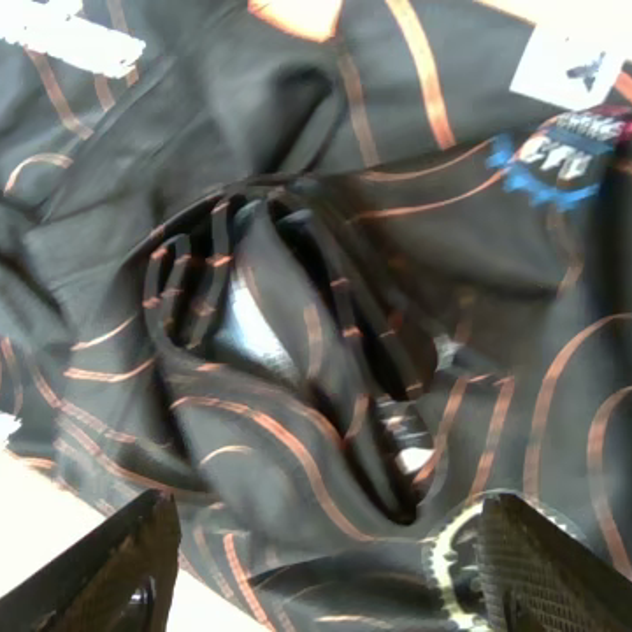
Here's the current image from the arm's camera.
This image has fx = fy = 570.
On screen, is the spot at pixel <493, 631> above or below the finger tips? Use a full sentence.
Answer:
In the picture, the spot at pixel <493, 631> is below the finger tips.
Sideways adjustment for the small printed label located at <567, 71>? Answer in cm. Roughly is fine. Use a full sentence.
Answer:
The lateral move that lines the hand up with the small printed label located at <567, 71> is 6 cm right.
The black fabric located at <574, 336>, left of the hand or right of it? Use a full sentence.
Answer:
Relative to the end effector, the black fabric located at <574, 336> falls on the right.
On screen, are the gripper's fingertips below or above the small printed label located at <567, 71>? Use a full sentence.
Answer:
In the photo, the gripper's fingertips are below the small printed label located at <567, 71>.
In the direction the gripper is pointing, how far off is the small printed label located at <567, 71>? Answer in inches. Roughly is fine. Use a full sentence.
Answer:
Along the gripper's pointing direction, the small printed label located at <567, 71> lies ahead of the fingertips by 3 in.
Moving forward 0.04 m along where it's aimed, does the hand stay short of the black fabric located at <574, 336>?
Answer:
Yes
